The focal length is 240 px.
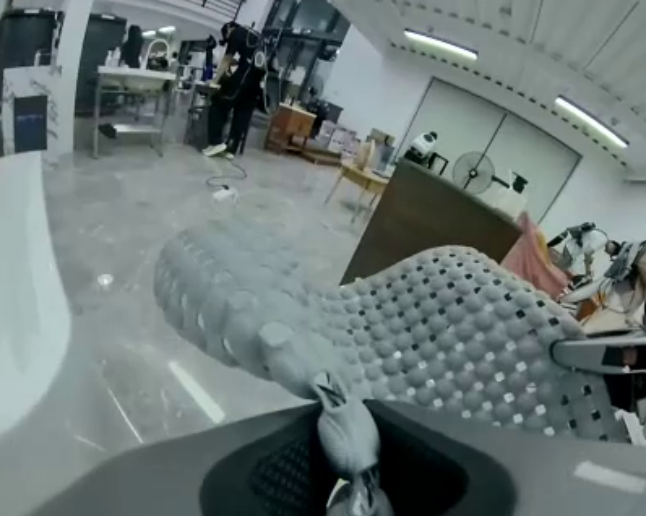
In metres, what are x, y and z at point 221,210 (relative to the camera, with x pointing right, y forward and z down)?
(-0.721, 1.702, -0.345)

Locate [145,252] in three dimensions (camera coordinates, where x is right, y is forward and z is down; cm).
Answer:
(-87.8, 109.4, -4.2)

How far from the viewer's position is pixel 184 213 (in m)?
1.508

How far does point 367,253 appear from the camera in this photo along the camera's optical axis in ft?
3.049

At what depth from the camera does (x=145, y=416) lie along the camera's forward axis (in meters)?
0.543

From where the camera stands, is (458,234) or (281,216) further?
(281,216)

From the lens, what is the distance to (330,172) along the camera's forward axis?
4120mm

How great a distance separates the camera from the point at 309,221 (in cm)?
203.8

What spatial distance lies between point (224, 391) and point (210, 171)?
2194 millimetres

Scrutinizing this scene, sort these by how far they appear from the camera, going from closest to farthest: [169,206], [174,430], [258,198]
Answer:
[174,430] < [169,206] < [258,198]

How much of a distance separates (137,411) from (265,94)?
290.2cm

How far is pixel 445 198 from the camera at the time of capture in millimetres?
722

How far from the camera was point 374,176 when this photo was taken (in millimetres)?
2345

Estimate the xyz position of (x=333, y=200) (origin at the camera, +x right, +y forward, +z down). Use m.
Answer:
(0.114, 2.784, -0.663)

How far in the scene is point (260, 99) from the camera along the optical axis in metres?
2.506

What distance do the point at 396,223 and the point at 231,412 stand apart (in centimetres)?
82.7

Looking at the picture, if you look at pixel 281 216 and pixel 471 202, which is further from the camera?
pixel 281 216

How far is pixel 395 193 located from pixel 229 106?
254.1 centimetres

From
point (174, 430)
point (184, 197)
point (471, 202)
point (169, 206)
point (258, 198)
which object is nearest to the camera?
point (174, 430)

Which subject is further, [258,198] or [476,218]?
[258,198]

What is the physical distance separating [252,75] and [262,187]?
1.246m

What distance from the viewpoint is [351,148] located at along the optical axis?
16.889ft

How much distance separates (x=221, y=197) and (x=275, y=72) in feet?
5.360
